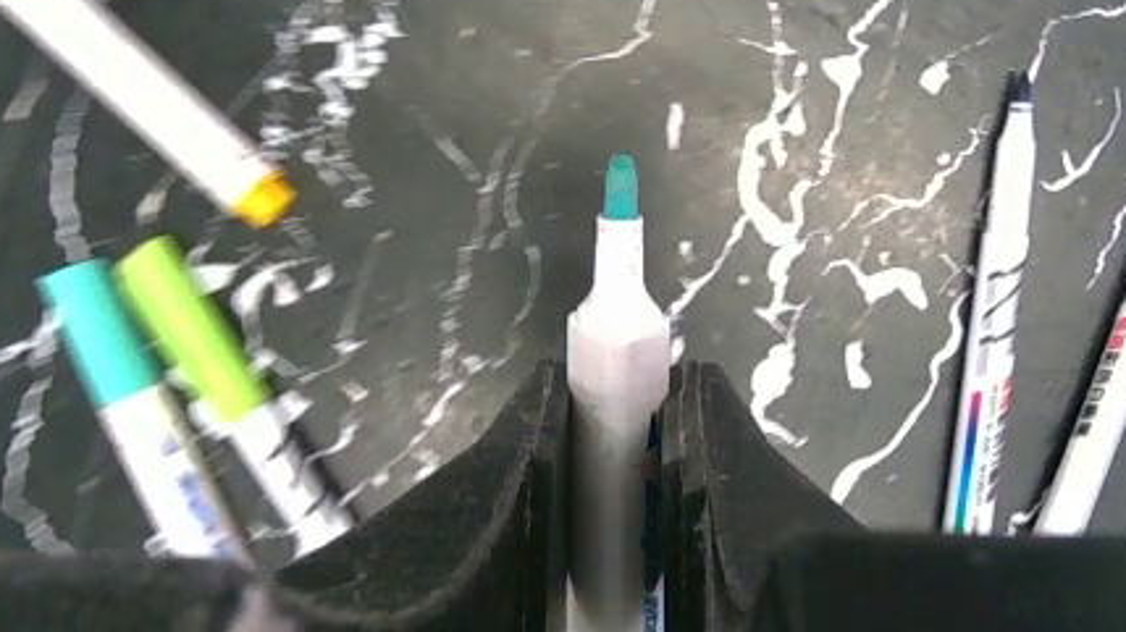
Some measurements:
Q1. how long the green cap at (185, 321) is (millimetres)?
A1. Around 41 millimetres, longest side.

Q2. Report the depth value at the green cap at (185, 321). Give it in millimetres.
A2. 217 millimetres, roughly.

